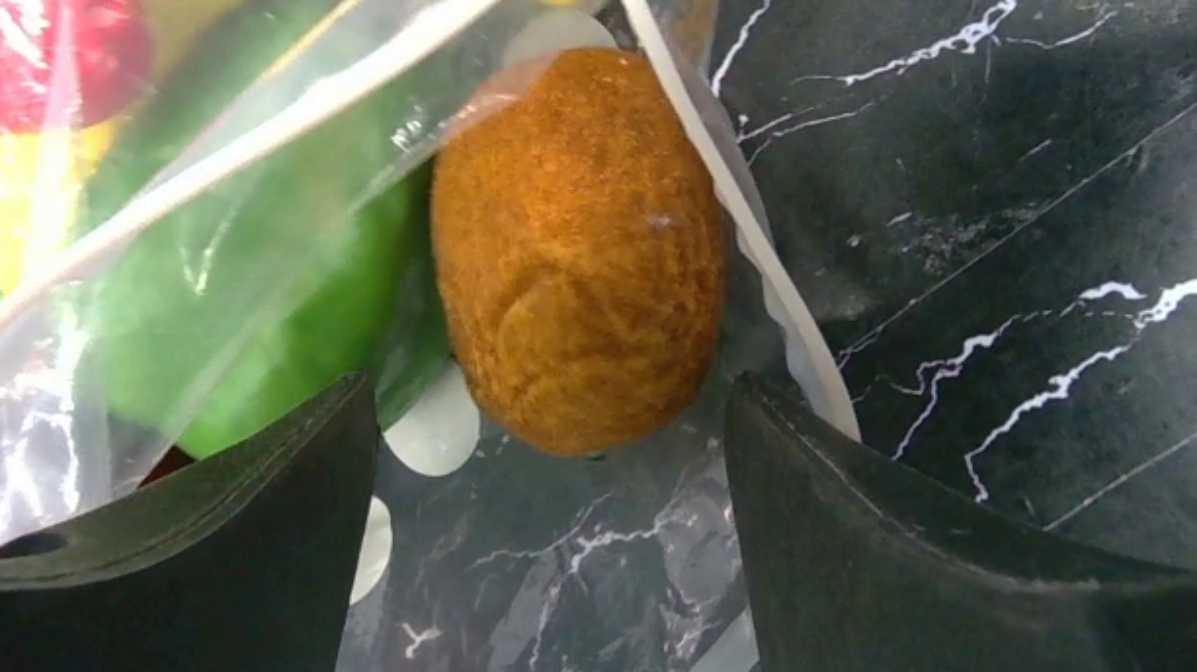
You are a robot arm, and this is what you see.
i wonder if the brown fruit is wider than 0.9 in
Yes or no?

Yes

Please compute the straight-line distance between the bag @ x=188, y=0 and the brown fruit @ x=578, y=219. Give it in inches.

2.6 in

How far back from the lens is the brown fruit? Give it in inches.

4.8 in

